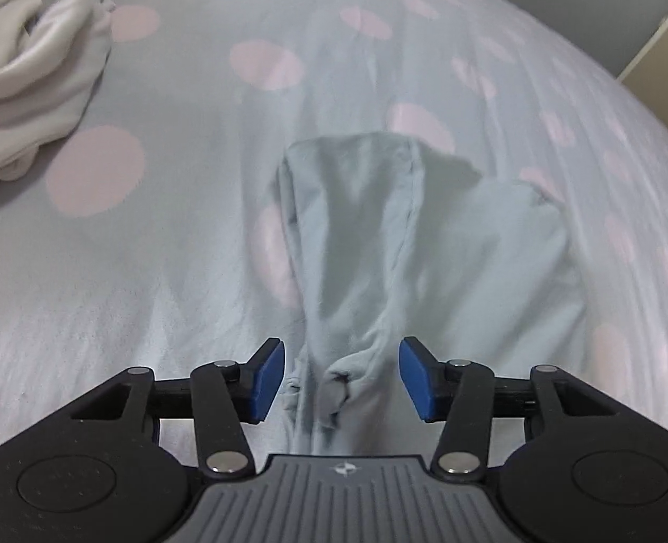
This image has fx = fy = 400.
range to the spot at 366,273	8.5 in
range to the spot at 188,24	12.0 in
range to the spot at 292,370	7.9 in
